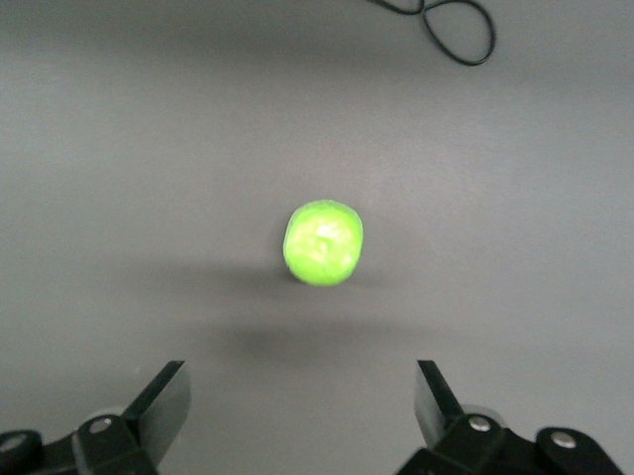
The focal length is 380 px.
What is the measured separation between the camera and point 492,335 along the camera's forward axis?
37.0 centimetres

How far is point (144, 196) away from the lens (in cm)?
36.6

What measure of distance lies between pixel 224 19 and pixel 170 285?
0.834ft

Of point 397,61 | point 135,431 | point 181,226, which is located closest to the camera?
point 135,431

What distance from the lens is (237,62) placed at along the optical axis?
0.349 m

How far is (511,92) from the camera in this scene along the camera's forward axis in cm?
34.3

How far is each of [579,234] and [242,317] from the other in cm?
33.0

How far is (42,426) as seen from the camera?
40.0cm

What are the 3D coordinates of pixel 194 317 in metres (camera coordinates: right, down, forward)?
(-0.124, 0.078, 0.379)

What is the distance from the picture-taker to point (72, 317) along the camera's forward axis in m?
0.384

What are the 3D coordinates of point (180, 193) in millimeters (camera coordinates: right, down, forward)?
(-132, -43, 364)

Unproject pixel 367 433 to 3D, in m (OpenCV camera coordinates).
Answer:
(0.048, 0.199, 0.388)

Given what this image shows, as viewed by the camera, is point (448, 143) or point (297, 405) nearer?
point (448, 143)

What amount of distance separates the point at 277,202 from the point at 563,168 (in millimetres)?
265

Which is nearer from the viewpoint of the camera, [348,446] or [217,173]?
[217,173]

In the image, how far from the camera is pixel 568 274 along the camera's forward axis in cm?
36.0

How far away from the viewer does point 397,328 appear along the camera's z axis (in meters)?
0.373

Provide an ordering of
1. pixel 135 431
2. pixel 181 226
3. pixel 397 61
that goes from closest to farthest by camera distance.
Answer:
pixel 135 431, pixel 397 61, pixel 181 226

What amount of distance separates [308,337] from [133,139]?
25.4cm

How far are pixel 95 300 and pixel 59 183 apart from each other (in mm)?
119

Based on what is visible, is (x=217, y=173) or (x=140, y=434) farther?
(x=217, y=173)

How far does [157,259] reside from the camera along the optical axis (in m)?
0.373

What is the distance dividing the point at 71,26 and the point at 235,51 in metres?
0.153
